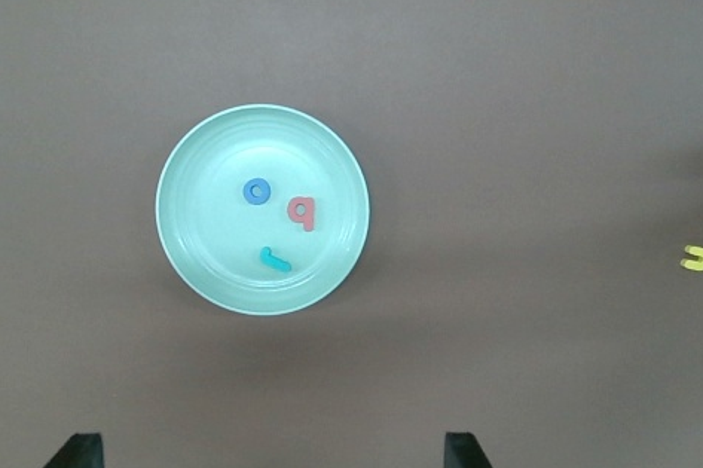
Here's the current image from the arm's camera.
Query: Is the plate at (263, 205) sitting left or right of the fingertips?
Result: Left
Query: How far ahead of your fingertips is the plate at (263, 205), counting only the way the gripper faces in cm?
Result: ~39 cm
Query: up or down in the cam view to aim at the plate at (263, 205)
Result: Up
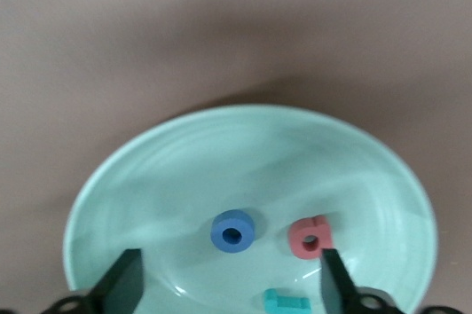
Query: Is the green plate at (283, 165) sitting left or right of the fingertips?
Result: Right
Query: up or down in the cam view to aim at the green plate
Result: Up
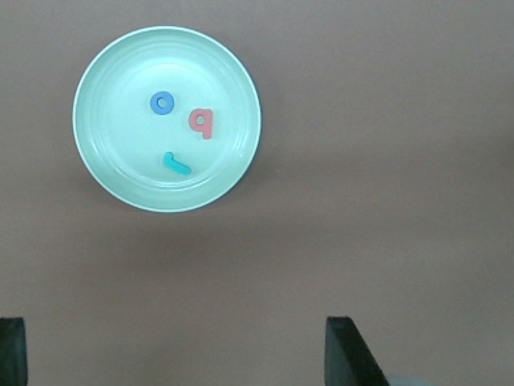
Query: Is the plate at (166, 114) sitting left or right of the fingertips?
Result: Left
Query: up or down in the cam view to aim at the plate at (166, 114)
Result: Up
